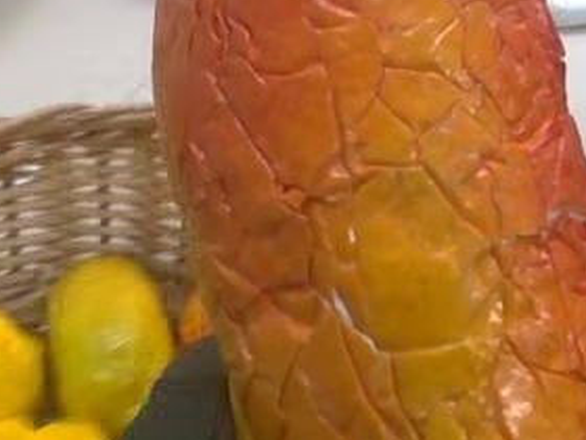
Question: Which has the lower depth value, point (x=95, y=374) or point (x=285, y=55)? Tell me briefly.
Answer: Point (x=285, y=55), I think.

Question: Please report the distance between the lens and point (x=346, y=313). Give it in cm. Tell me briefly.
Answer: About 6.3 centimetres.

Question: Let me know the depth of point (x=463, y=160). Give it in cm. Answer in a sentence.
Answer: Its depth is about 6.6 centimetres.

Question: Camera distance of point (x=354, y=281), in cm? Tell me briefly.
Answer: 6.3 centimetres or so.

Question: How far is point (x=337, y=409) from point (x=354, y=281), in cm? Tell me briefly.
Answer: About 1.0 centimetres, straight-line.

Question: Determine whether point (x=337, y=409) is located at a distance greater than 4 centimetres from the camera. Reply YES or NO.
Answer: YES

